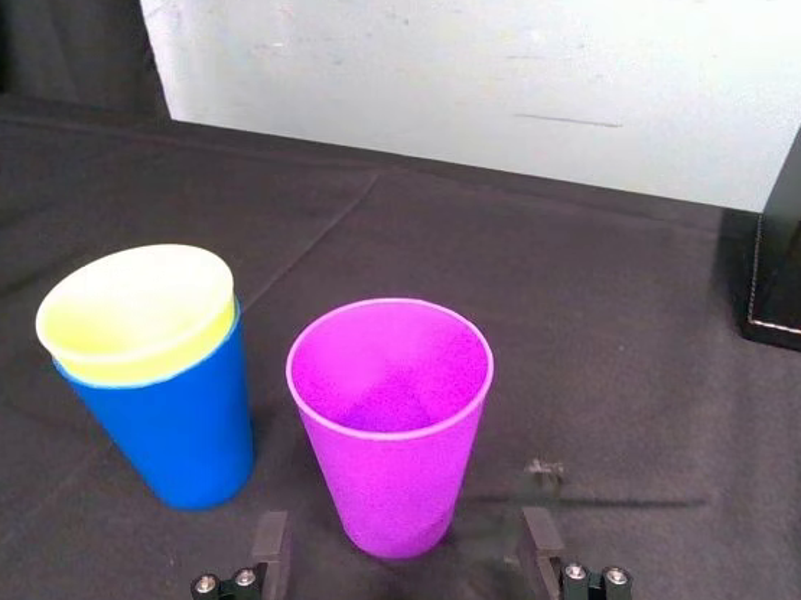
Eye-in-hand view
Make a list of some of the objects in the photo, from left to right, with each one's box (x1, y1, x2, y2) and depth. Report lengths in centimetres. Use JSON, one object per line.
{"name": "yellow cup", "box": [36, 244, 235, 387], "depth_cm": 21.9}
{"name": "blue cup", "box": [55, 309, 254, 511], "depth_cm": 19.6}
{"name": "purple cup", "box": [286, 299, 494, 558], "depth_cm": 22.3}

